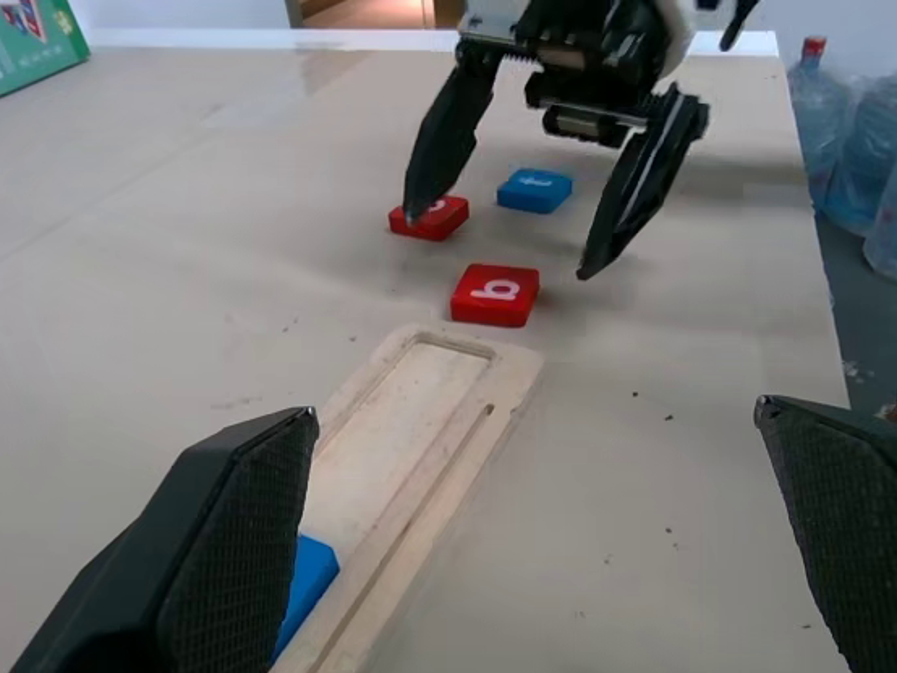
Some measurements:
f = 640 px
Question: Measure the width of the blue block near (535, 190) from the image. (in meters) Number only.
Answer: 0.035

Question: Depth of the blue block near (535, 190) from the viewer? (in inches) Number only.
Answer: 12.5

